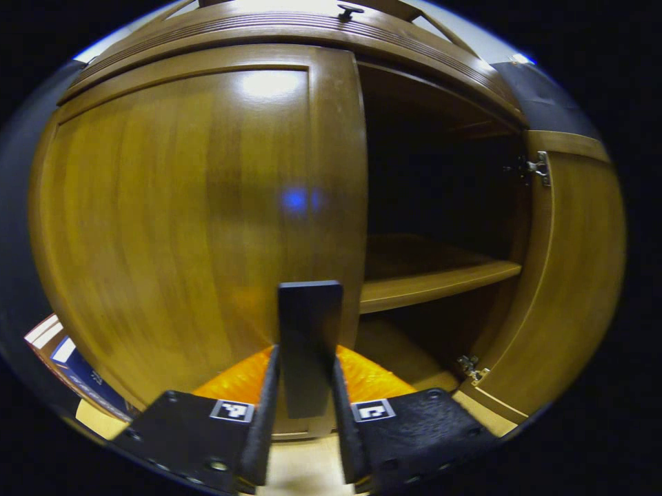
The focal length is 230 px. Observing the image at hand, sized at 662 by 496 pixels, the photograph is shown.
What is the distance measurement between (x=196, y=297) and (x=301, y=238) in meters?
0.07

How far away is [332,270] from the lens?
127 mm

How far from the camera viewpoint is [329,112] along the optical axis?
10.5cm

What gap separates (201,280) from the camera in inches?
4.24

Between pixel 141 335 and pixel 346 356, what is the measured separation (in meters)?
0.14

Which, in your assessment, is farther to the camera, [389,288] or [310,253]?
[389,288]

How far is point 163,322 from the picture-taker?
105 millimetres

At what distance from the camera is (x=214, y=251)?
0.350 feet

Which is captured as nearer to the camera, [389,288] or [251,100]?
[251,100]

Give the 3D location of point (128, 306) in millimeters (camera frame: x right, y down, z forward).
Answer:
(-131, 44, 94)

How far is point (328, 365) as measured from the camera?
4.43 inches

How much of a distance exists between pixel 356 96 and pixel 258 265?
0.432 feet

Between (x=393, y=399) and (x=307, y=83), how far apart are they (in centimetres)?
18.6

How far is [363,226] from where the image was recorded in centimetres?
12.6

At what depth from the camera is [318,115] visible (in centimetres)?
10.4

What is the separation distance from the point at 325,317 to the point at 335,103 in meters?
0.14

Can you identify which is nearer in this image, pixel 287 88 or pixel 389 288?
pixel 287 88

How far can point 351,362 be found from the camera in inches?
4.23

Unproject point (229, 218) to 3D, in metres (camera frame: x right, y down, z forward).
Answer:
(-0.052, -0.018, 0.105)

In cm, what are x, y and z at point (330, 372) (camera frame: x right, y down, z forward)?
(0.2, 8.5, 11.4)

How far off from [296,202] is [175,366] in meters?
0.16
